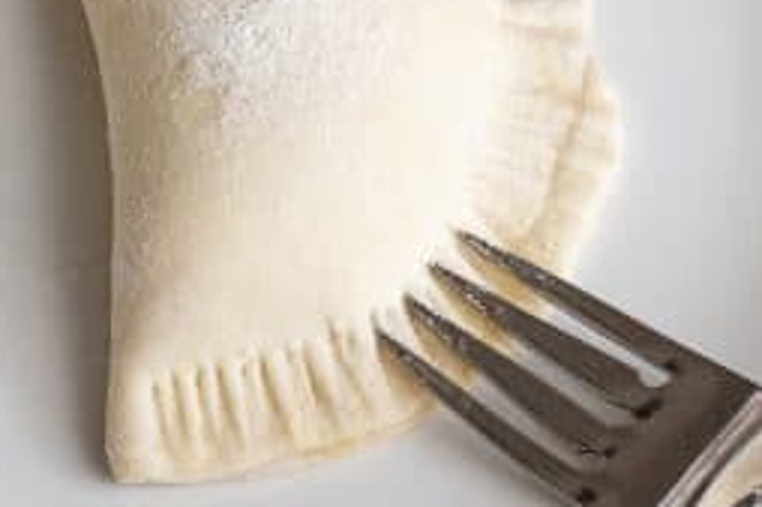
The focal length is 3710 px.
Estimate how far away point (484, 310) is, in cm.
51.9
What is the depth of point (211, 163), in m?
0.52
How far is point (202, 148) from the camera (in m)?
0.52
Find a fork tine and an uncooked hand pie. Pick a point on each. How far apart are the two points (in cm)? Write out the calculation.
Fork tine: at (583, 304), depth ≈ 51.4 cm
Uncooked hand pie: at (295, 70), depth ≈ 52.7 cm
Difference in the image plane ≈ 5.1 cm
Depth difference = 52.7 − 51.4 = 1.3 cm
Distance = √(difference in the image plane² + depth difference²) = √(5.1² + 1.3²) = 5.3 cm
